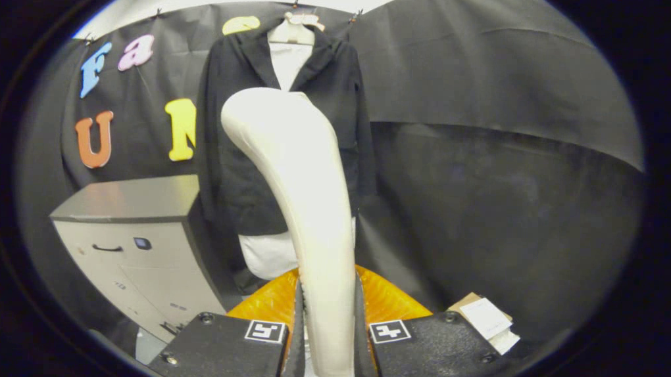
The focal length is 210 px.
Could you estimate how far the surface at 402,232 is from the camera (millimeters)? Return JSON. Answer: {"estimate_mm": 824}
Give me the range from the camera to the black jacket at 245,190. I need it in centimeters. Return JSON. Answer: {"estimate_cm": 45.1}
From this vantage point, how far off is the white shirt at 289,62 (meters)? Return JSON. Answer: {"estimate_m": 0.416}
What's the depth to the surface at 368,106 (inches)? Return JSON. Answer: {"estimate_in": 33.0}
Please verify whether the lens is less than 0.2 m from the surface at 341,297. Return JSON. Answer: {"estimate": true}
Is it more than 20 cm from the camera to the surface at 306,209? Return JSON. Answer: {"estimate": false}
